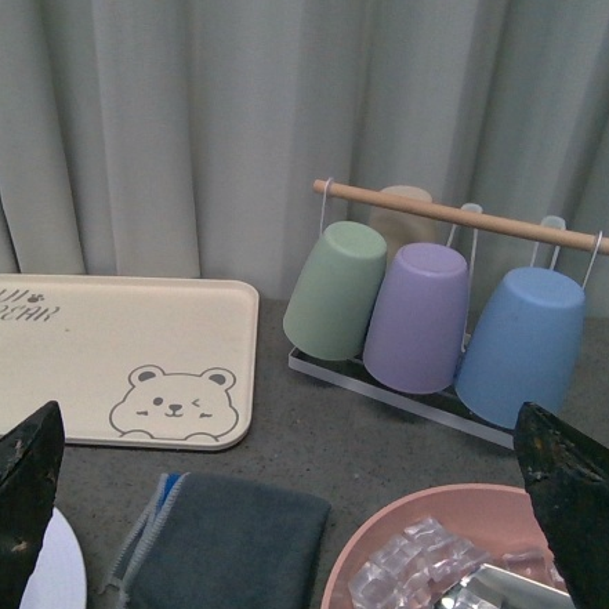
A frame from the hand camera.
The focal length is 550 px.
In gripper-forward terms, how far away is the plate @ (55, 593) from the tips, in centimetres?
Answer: 12.8 cm ahead.
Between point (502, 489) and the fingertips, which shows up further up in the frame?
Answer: In the frame, the fingertips appear further up.
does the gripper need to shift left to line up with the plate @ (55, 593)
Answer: Yes
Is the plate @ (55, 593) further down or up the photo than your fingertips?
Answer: The plate @ (55, 593) is further down in the photo.
